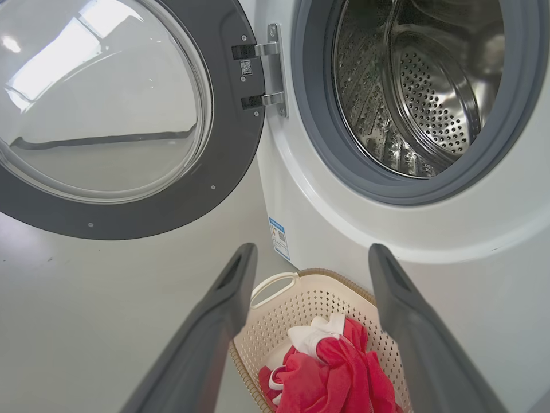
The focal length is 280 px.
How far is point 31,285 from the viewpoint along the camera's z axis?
34.20 inches

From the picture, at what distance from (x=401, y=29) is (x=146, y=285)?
0.946 m

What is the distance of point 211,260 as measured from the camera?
869 millimetres

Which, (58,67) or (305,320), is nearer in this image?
(58,67)

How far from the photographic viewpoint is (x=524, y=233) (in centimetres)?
25.6

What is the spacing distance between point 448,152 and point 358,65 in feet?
1.028

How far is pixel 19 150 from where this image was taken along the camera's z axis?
40.6cm

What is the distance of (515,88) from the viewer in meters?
0.235

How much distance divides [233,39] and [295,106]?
5.49 inches

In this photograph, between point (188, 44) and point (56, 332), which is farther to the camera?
point (56, 332)

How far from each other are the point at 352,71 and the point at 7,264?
1234 mm

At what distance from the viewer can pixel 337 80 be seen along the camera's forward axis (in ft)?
1.712

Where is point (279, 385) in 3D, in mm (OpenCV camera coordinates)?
(6, 248, 369)

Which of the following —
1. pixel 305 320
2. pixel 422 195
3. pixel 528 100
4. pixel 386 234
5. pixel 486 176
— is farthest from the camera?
pixel 305 320

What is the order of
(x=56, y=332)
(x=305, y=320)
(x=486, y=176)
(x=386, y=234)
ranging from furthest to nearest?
(x=56, y=332)
(x=305, y=320)
(x=386, y=234)
(x=486, y=176)

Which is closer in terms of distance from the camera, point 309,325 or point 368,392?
point 368,392

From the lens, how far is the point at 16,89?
38.6cm

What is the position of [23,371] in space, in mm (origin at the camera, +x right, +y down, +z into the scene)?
(-550, 359, 609)

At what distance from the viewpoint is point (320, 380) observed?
378 millimetres

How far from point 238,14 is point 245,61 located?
0.211 feet

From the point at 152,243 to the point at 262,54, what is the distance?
2.419ft

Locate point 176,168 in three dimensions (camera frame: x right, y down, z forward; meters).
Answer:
(-0.169, -0.063, 0.510)

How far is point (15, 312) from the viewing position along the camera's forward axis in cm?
77.7
